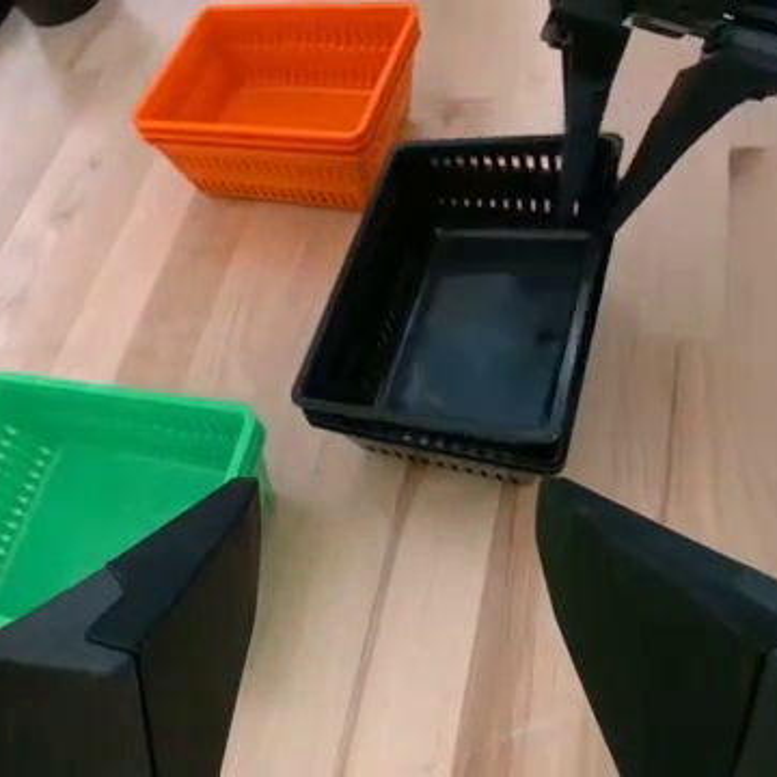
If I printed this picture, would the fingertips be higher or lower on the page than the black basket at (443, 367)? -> Lower.
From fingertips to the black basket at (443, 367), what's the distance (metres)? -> 0.267 m.
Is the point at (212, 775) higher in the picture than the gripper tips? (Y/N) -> N.
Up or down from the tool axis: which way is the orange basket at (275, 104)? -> Up.
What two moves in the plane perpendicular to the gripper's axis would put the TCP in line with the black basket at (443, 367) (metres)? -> Right by 0.048 m, down by 0.058 m.
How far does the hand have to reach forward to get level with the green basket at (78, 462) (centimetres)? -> 25.4 cm.
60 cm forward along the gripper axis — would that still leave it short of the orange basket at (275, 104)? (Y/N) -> N.
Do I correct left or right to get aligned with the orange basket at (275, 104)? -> Left.
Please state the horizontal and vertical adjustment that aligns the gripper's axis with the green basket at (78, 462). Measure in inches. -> Left by 6.0 in, down by 4.4 in.
